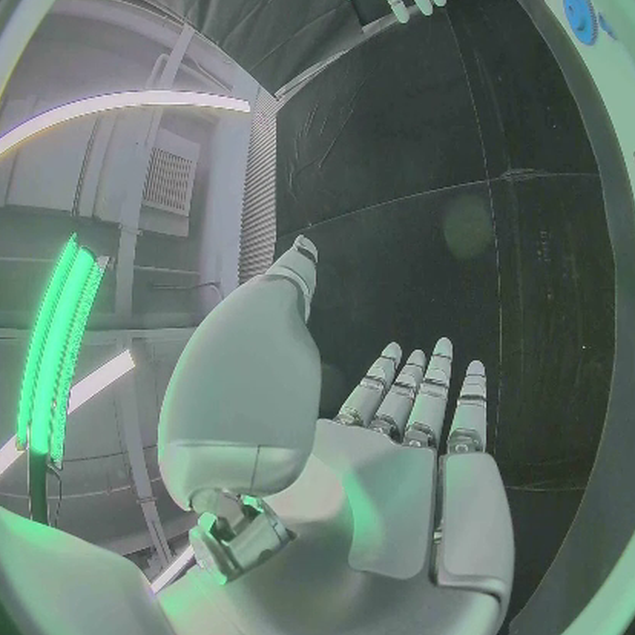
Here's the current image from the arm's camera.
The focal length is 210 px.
Prompt: how far behind pixel column 329, row 82, depth-wise, is pixel column 143, row 342?
1: 697 mm 2: 373 mm
Response: 2

Prompt: how far behind pixel column 445, row 229, depth-wise, is pixel column 299, row 97?
1: 111 mm 2: 223 mm 3: 447 mm
Response: 3

Prompt: how far behind pixel column 439, row 302, depth-wise, is pixel column 321, row 312?
1: 723 mm 2: 1080 mm 3: 483 mm 4: 323 mm
Response: 4

Prompt: What's the z-distance of pixel column 217, row 255 from the camera?
1: 1485 mm 2: 2700 mm
Response: 1

